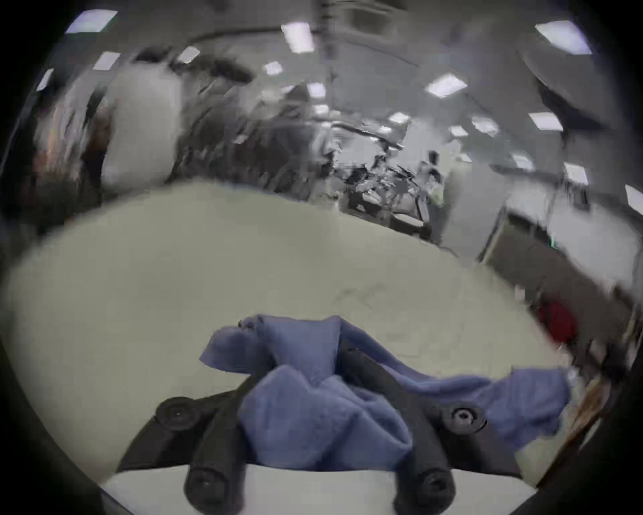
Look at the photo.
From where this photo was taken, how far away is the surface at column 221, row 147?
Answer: 1177 millimetres.
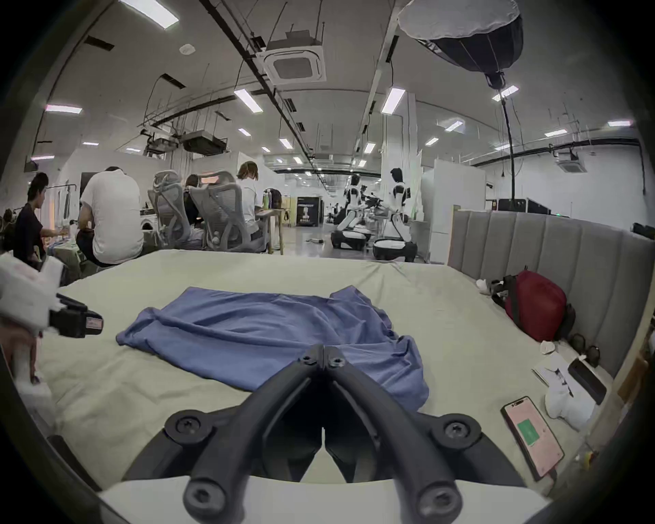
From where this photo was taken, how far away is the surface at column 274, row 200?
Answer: 2114 millimetres.
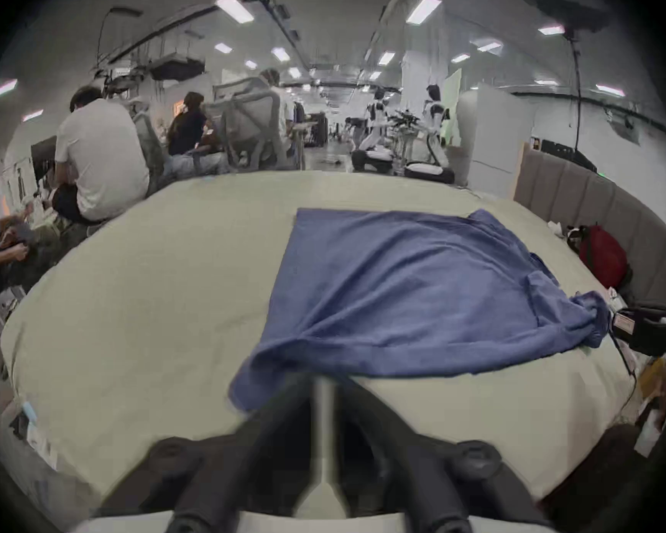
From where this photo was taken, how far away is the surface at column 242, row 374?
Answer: 172 millimetres.
